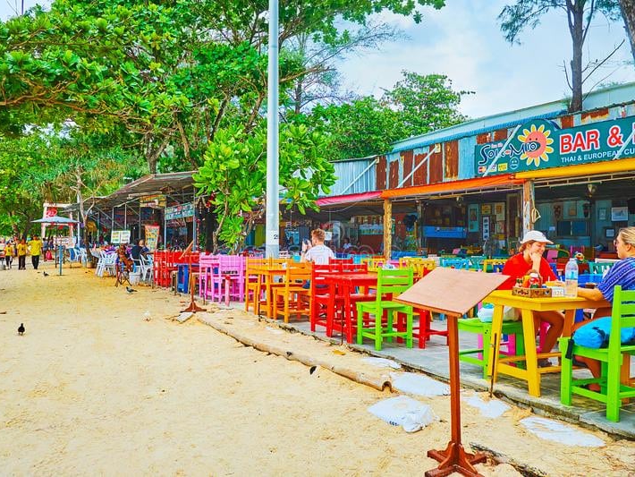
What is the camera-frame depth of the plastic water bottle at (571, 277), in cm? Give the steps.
Edges: (571, 257), (571, 297)
Real size across the view ≈ 33.8 cm
Size in the image = 297 - 257 = 40 px
Focal length ≈ 530 px
Depth = focal length * real size / size in the image = 530 * 33.8 / 40 = 447.9 cm
